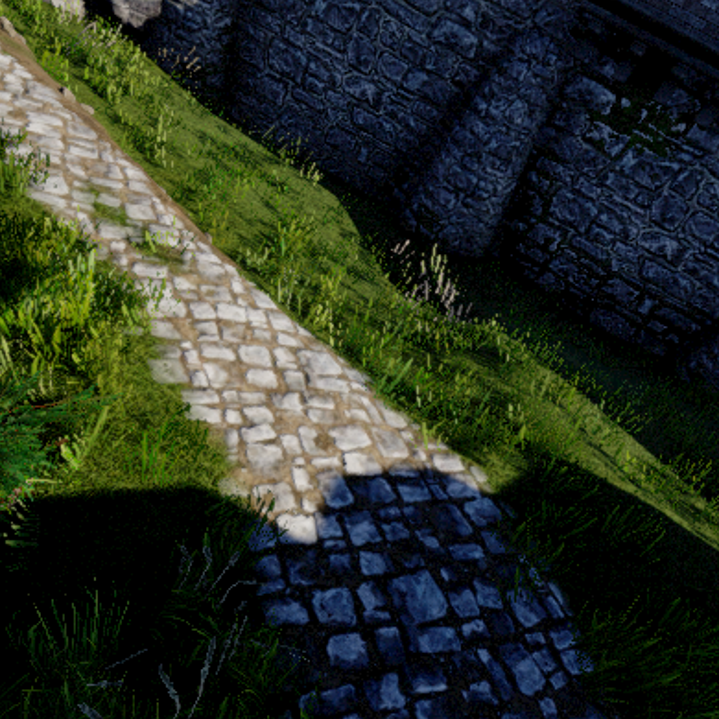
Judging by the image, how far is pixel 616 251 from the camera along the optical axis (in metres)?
14.7

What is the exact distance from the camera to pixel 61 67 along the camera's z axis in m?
10.4

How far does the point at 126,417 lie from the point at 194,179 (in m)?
6.66

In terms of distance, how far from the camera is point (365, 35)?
47.5 feet

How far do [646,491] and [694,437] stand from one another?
3.29 metres

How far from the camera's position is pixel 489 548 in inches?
221

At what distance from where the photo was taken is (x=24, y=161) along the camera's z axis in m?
7.09

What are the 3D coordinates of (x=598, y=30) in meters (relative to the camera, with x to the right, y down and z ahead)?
(5.01, -6.92, 12.28)

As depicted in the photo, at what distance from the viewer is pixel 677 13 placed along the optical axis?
11.6m

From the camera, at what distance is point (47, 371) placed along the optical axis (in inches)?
199

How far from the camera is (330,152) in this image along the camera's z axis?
53.6ft

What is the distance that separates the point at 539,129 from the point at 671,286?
5087mm

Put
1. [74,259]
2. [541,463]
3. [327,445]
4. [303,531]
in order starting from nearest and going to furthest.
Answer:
[303,531]
[327,445]
[74,259]
[541,463]

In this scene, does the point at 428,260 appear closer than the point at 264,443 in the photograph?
No

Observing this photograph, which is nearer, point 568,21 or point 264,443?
point 264,443

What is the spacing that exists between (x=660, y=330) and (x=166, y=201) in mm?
12753

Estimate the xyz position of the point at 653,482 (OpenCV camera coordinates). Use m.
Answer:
(3.65, 1.52, 7.37)

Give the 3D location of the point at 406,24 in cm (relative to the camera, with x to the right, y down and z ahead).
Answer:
(112, -803, 1401)

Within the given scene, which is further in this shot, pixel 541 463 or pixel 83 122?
pixel 83 122

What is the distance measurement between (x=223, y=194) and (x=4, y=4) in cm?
657

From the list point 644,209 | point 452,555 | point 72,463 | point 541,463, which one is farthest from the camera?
point 644,209

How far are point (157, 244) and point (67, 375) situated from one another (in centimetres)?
230

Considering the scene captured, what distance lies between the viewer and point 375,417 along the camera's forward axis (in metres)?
6.41
